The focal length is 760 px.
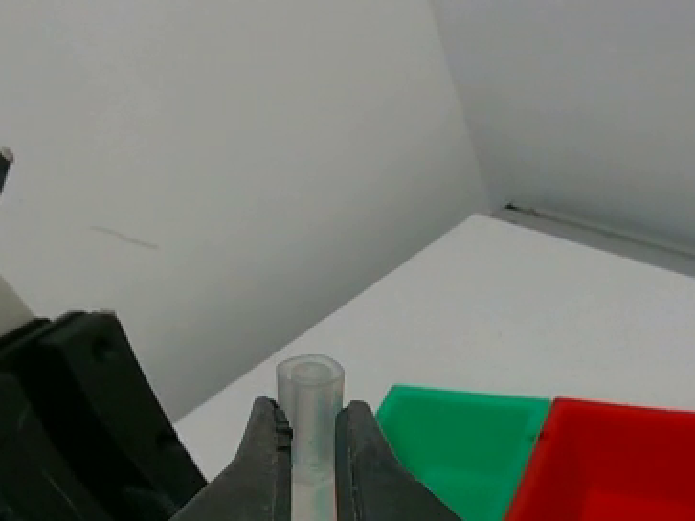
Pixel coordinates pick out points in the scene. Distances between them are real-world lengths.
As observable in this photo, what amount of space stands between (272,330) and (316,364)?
76.2cm

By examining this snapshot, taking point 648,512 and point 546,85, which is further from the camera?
point 546,85

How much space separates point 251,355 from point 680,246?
482 millimetres

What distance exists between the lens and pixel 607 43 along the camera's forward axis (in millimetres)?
716

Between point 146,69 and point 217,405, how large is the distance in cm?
34.1

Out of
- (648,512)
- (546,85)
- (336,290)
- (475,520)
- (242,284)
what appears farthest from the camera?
(336,290)

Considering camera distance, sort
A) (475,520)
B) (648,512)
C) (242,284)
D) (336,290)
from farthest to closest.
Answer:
(336,290)
(242,284)
(475,520)
(648,512)

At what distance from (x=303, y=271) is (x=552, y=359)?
0.359 metres

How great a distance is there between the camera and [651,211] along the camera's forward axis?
2.546ft

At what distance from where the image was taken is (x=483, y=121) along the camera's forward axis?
0.933m

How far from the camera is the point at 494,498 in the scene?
516 millimetres

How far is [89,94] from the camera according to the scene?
2.393 feet

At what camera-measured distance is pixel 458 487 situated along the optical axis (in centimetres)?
53.8

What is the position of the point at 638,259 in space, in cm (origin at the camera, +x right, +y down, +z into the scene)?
(27.0, 0.0, 70.6)

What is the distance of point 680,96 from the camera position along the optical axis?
2.227 ft

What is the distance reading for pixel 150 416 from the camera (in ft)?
0.682

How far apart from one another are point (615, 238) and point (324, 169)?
12.97 inches

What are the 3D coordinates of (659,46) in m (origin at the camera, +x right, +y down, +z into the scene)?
(0.271, -0.185, 0.669)

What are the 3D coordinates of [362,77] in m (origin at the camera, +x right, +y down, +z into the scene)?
(0.017, -0.209, 0.879)

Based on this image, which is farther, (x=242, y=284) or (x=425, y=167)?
(x=425, y=167)

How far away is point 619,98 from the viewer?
2.423 feet

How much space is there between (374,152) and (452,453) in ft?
1.513

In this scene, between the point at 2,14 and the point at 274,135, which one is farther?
the point at 274,135
